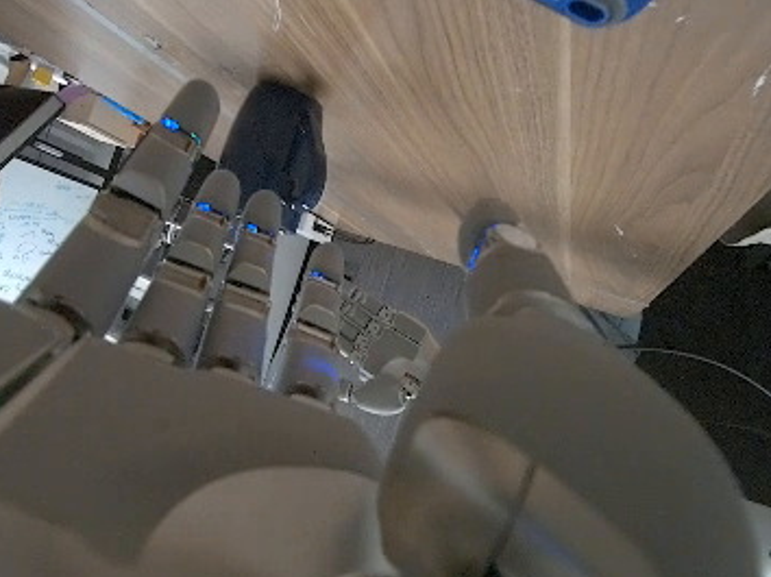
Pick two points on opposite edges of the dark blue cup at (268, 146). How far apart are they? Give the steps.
True size ≈ 8.4 cm
Opposite edges: (234, 130), (326, 175)
Apparent size = sqrt((326 - 234)^2 + (175 - 130)^2) = 102 px
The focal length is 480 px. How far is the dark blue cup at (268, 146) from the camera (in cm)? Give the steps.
Distance = focal length * true size / apparent size = 480 * 8.4 / 102 = 39.5 cm
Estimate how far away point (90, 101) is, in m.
1.306
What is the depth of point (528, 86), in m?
0.272
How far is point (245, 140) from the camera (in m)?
0.391
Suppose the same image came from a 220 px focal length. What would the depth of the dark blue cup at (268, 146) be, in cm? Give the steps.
Distance = focal length * true size / apparent size = 220 * 8.4 / 102 = 18.1 cm
